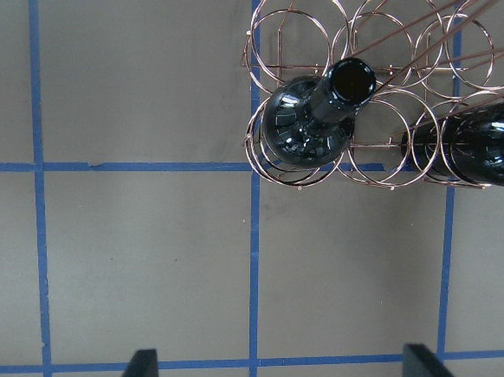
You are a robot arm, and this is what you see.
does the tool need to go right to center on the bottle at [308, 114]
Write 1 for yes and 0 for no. 1
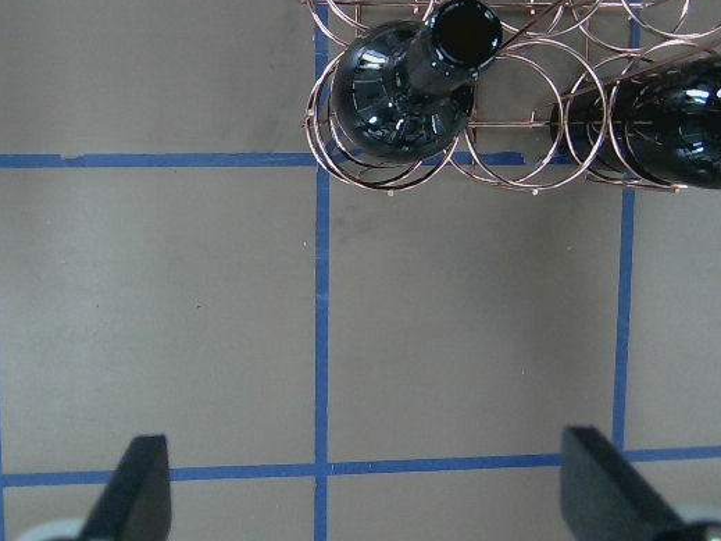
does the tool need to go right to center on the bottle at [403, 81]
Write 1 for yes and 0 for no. 1
